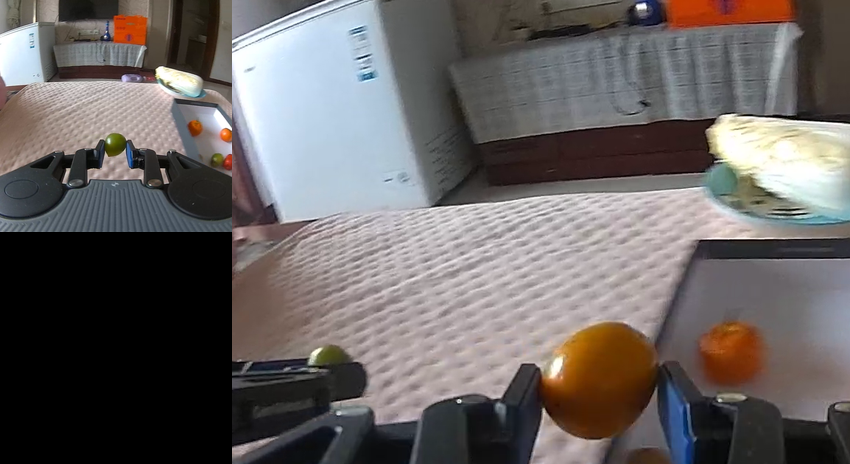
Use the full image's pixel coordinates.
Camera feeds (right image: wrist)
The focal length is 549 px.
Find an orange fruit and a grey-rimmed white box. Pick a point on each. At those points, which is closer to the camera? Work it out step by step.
Orange fruit: pixel (599, 390), depth ≈ 13.3 cm
Grey-rimmed white box: pixel (824, 291), depth ≈ 37.6 cm
Depths: 13.3 < 37.6
Closer to the camera: orange fruit
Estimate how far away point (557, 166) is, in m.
2.019
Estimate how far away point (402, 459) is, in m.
0.084
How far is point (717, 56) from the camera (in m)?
1.682
